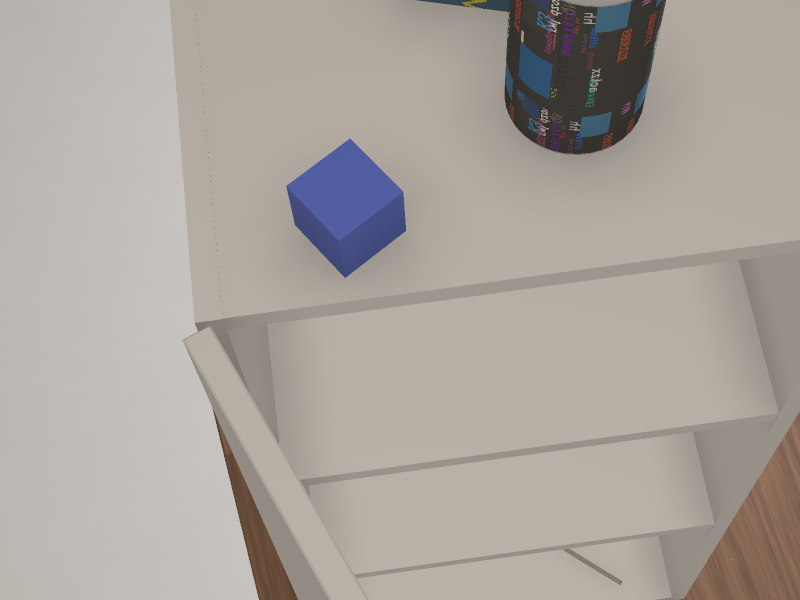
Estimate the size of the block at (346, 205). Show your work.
Actual size ≈ 4.9 cm
Endpoints: (315, 165), (380, 249)
Size in the image = √((380 - 315)² + (249 - 165)²) = 106 px
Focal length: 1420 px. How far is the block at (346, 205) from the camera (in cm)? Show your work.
Depth = focal length × actual size / size in the image = 1420 × 4.9 / 106 = 65.6 cm
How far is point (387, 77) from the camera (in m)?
0.69
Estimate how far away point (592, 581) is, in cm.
130.4
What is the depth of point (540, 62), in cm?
60.5
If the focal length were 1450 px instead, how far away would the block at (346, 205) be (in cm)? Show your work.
Depth = focal length × actual size / size in the image = 1450 × 4.9 / 106 = 67.0 cm
